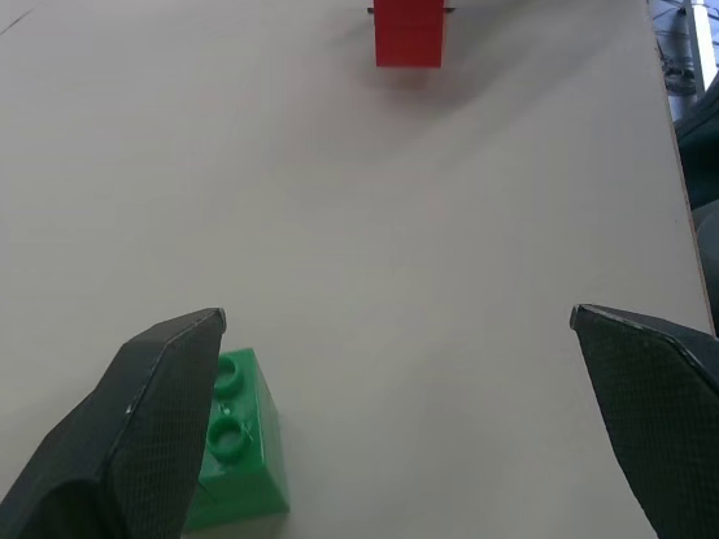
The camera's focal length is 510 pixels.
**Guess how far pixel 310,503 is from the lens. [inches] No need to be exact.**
Somewhere near 5 in.

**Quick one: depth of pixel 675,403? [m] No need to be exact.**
The camera is 0.07 m from pixel 675,403.

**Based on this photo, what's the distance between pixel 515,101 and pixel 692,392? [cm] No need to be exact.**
~21 cm

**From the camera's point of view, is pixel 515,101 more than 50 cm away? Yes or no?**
No

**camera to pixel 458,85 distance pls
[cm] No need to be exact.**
Around 26 cm.

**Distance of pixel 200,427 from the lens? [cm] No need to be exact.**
Close to 8 cm.

